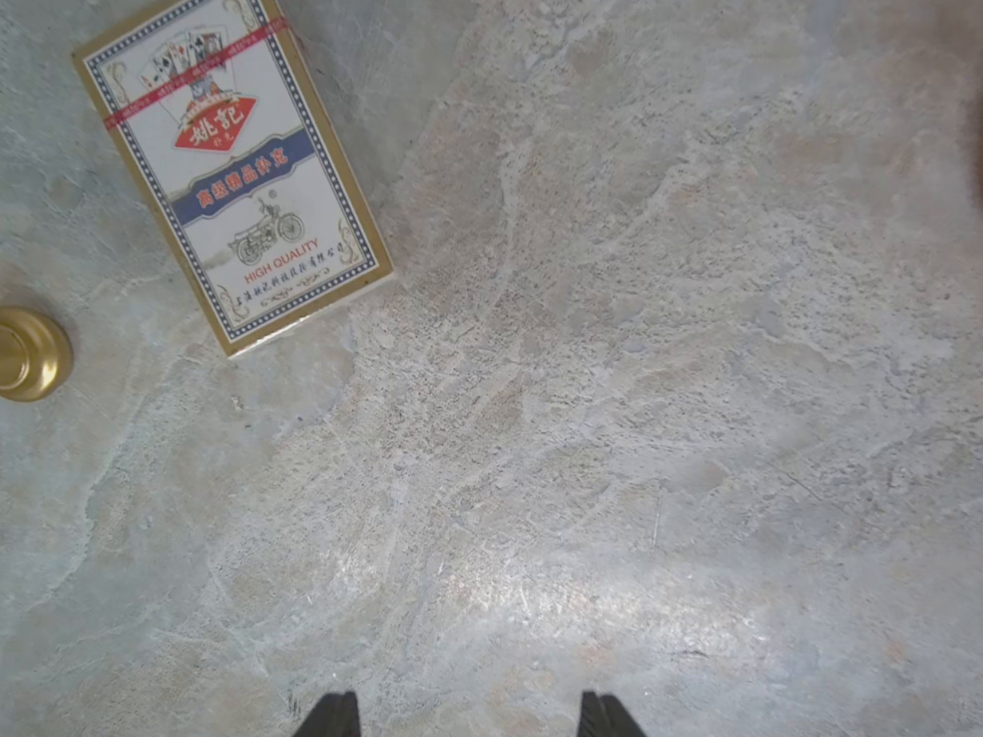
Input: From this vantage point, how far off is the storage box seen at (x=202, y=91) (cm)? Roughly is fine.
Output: approx. 15 cm
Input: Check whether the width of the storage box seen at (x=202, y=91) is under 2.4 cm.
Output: no
